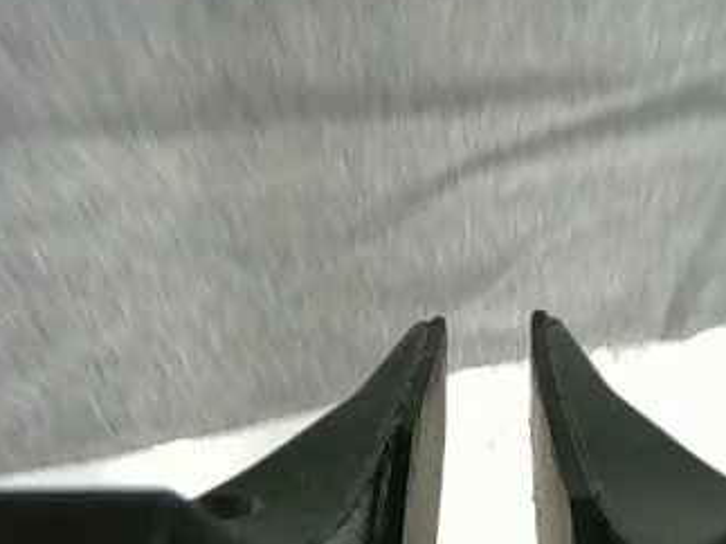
From the fingertips, the distance to the grey cloth @ (x=223, y=30) comes to 0.102 m.
